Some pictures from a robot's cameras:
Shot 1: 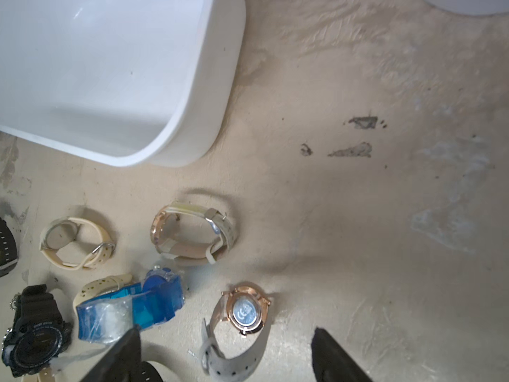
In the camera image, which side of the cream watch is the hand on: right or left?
right
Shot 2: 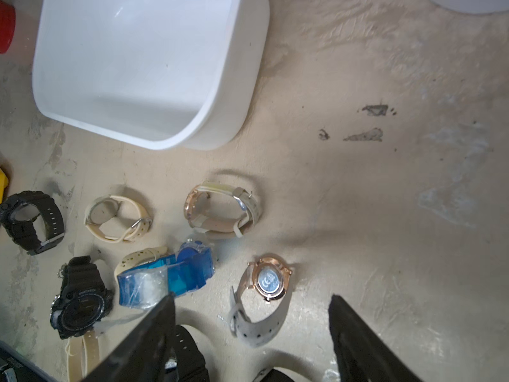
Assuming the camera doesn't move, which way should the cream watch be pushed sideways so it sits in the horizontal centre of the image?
right
